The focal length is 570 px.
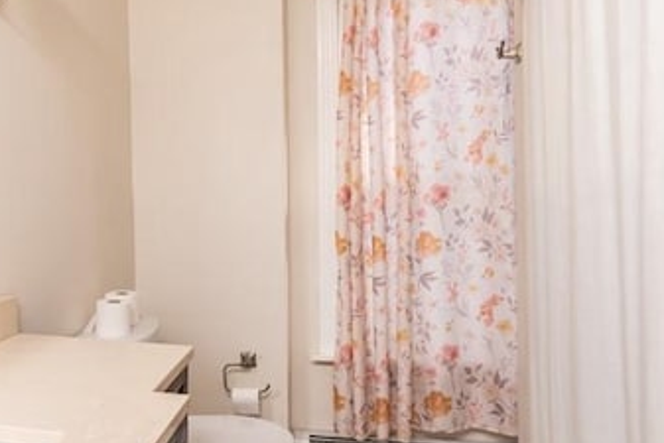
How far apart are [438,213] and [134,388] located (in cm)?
159

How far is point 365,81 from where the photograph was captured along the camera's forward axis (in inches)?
93.6

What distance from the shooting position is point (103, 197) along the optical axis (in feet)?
6.87

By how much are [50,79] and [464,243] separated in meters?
1.69

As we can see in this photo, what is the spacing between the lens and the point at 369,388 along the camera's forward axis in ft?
8.18

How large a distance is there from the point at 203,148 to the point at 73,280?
0.83 m

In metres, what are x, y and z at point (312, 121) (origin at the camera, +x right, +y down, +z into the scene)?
(-0.10, -0.45, 2.54)

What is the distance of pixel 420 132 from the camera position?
2411mm

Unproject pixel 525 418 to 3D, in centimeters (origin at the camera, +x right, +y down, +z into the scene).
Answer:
(63, 66, 212)

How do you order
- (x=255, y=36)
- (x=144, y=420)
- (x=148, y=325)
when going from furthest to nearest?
(x=255, y=36) → (x=148, y=325) → (x=144, y=420)

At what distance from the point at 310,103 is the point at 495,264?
1.01 m

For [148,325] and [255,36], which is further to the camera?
[255,36]

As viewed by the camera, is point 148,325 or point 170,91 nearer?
point 148,325

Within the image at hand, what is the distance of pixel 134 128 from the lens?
2.39 m

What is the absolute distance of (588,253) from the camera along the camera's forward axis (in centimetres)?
130

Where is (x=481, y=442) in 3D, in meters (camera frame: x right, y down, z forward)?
(0.59, 0.91, 2.57)

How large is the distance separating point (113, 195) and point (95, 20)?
2.24ft

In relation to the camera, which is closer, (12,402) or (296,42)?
(12,402)

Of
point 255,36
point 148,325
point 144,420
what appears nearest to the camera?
point 144,420

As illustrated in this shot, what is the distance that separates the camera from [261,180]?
7.84 feet

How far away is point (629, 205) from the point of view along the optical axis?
112 centimetres

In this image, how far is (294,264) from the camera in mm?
2569

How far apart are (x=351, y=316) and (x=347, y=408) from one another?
1.30 ft
